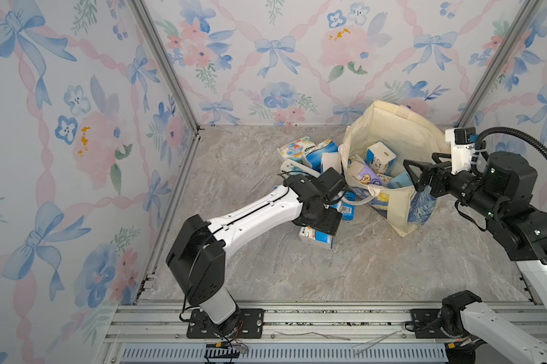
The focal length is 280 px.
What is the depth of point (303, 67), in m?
1.051
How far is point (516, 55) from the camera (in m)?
0.940
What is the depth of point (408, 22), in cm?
92.5
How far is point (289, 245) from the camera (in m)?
0.899
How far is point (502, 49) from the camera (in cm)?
96.1
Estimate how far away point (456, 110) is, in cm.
121.4
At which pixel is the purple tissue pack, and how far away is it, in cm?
(369, 176), 82.2 cm
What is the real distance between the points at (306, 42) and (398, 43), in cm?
32.7
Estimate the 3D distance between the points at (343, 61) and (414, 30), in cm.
25.9
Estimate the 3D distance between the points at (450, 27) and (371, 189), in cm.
63.7
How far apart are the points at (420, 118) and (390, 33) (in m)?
0.326
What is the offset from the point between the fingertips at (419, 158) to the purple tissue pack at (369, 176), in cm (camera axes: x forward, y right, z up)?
16.8, -8.3, -5.5
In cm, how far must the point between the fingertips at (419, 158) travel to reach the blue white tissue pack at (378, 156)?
32.4
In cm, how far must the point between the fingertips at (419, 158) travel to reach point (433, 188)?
10.5
